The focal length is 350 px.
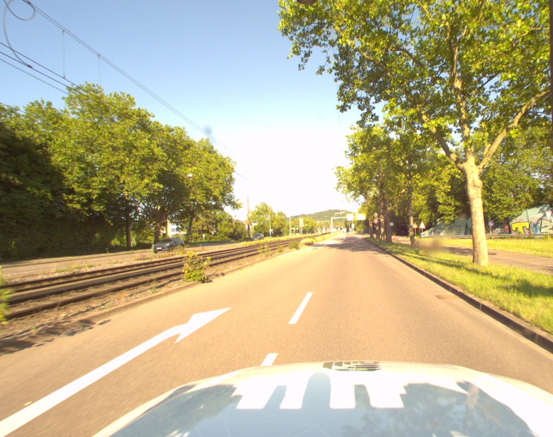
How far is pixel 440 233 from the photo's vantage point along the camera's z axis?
5936cm

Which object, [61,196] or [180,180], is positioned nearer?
[61,196]

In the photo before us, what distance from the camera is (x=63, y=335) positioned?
5996 mm

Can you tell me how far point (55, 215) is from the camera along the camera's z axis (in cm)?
3867

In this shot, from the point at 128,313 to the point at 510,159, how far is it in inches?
585

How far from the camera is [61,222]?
125 ft

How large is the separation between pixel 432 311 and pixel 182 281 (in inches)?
314

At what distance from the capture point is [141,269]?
57.1 ft

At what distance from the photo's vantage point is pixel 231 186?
68.8 metres

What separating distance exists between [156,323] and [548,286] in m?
7.65

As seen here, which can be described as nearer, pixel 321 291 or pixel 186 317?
pixel 186 317

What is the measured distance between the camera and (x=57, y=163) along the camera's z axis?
35.8 meters

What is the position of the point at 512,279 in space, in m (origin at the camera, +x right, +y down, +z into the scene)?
(6.16, 1.57, 8.01)

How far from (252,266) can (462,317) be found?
1147 cm

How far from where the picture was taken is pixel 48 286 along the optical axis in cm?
1247

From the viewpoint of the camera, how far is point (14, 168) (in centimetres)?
3533

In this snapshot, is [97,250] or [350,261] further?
[97,250]

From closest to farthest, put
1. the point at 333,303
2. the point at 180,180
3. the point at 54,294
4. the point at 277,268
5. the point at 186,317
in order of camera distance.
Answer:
the point at 186,317 < the point at 333,303 < the point at 54,294 < the point at 277,268 < the point at 180,180

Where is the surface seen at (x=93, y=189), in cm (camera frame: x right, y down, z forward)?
(-1725, -279, 3888)

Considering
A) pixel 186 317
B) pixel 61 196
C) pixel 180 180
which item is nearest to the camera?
pixel 186 317

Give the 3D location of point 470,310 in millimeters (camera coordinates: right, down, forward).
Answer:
(3666, 1705, 5922)

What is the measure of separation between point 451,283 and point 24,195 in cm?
3529

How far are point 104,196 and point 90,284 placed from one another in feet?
108
